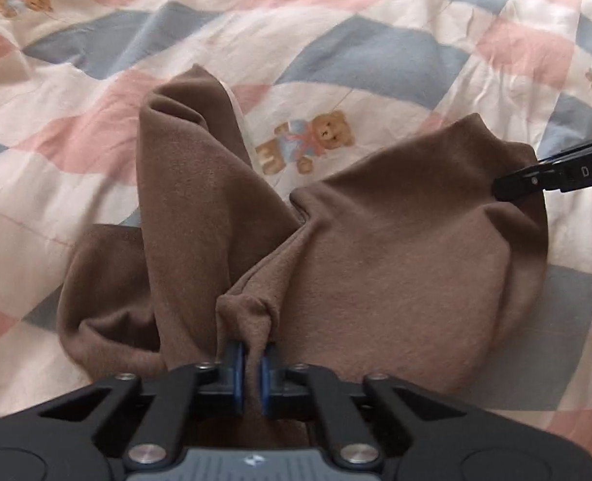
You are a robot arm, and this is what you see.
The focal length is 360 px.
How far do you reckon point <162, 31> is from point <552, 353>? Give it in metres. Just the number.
0.441
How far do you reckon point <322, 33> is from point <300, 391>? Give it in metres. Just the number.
0.305
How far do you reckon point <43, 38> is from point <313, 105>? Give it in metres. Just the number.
0.281
